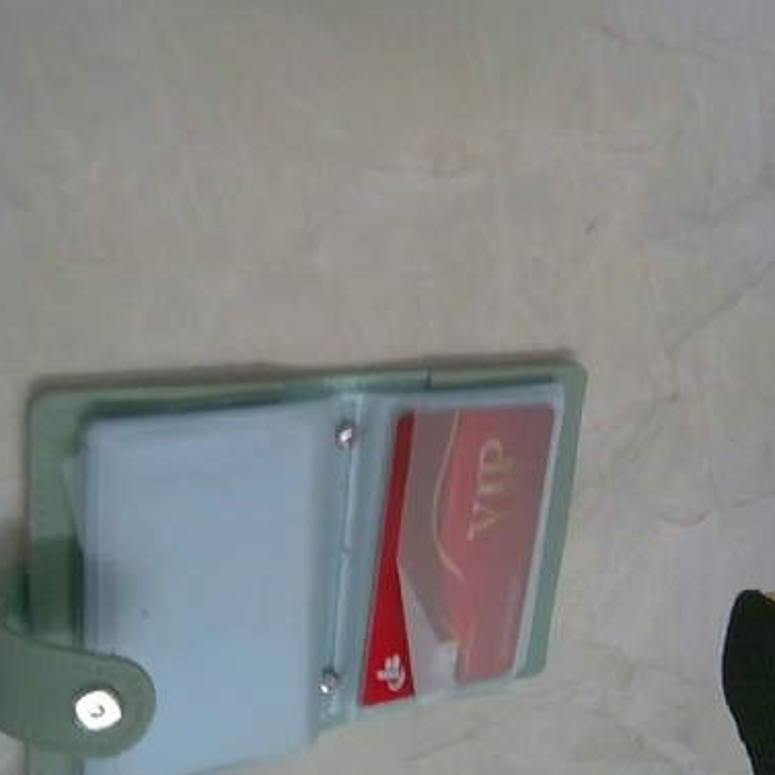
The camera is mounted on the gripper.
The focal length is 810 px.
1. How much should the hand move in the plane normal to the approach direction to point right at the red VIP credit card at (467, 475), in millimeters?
Move 35 mm to the right and 62 mm down.
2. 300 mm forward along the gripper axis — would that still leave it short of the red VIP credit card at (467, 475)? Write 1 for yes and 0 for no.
0
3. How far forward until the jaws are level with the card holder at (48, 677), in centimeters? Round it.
4 cm forward.
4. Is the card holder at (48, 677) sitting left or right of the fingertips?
Pretty sure it's left.
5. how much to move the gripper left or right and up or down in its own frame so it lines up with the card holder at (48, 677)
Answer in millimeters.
The in-plane displacement from the gripper axis to the card holder at (48, 677) amounts to 58 mm to the left and 59 mm down.
